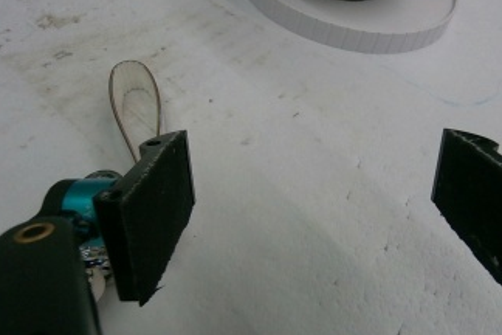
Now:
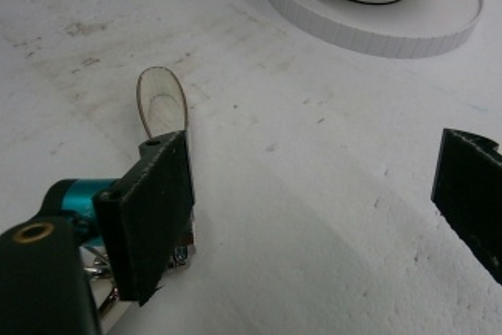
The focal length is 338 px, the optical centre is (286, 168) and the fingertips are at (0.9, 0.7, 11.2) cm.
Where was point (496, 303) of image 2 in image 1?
[461, 289]
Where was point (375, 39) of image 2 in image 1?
[351, 35]
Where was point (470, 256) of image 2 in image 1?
[445, 248]
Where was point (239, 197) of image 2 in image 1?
[213, 190]
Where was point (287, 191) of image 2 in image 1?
[261, 184]
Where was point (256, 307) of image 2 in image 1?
[227, 297]
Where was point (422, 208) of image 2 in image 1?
[393, 200]
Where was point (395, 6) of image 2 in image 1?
[372, 2]
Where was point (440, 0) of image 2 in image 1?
out of view
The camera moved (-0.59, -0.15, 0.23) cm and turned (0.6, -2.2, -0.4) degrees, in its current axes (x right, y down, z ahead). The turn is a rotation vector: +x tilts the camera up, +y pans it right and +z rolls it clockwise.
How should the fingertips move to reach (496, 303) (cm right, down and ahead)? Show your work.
Same point in image 1: (461, 289)
Lens distortion: small
Without the rotation = (461, 289) rotated by (-0.6, 2.2, 0.4) degrees = (478, 297)
Parallax in x = 478 - 496 = -18 px
Pixels from centre = 478 - 286 = 192 px
Depth = (focal length * move right - pixels from centre * move ahead) / parallax = (338 * (-0.59) - 192 * 0.23) / (-18) = (-199.42 - 44.16) / (-18) = -243.58 / (-18) = 13.5 cm
Right of the camera = (x - centre x) * depth / focal length = (496 - 286) * 13.5 / 338 = 8.4 cm
Down from the camera = (y - centre y) * depth / focal length = (303 - 168) * 13.5 / 338 = 5.4 cm
Offset = (right, down, depth) - fingertips = (8.4, 5.4, 13.5) - (0.9, 0.7, 11.2) = (7.5, 4.7, 2.3) cm
Between the fingers? no
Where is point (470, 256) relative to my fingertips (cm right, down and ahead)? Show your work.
Same point in image 1: (445, 248)
Lens distortion: small
Without the rotation = (445, 248) rotated by (-0.6, 2.2, 0.4) degrees = (461, 254)
Parallax in x = 461 - 470 = -9 px, too small to triangulate
Depth by eye ≈ 14.0 cm
Right of the camera = (x - centre x) * depth / focal length = (470 - 286) * 14.0 / 338 = 7.6 cm
Down from the camera = (y - centre y) * depth / focal length = (256 - 168) * 14.0 / 338 = 3.6 cm
Offset = (right, down, depth) - fingertips = (7.6, 3.6, 14.0) - (0.9, 0.7, 11.2) = (6.7, 2.9, 2.8) cm
Between the fingers? no
